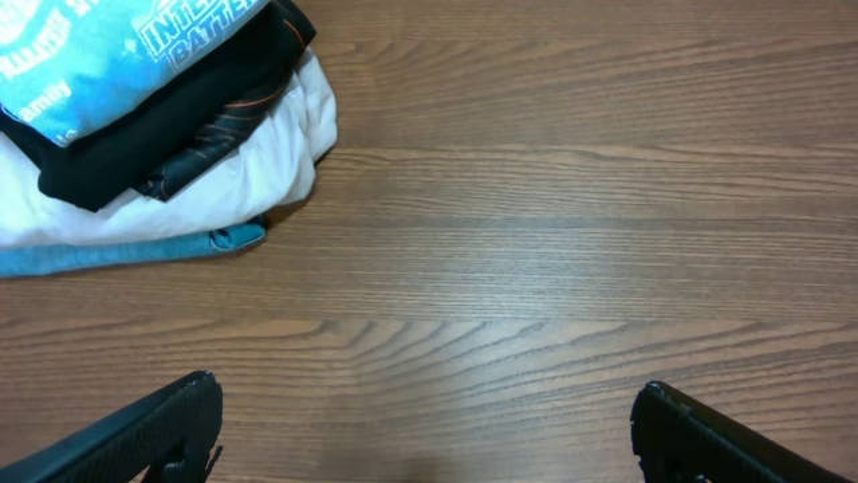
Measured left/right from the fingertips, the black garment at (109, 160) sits 8.4 inches to the left.
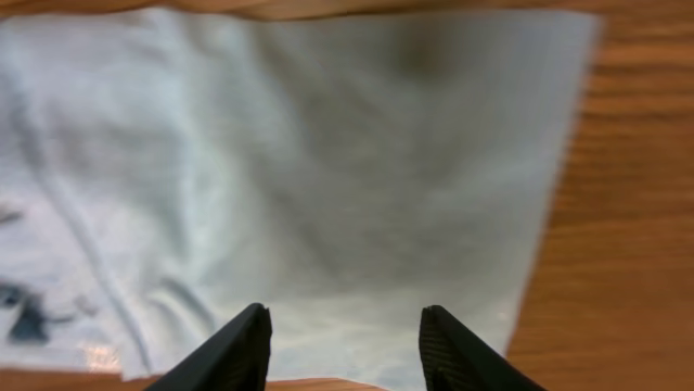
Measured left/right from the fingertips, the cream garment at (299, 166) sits 0.8 inches to the left.
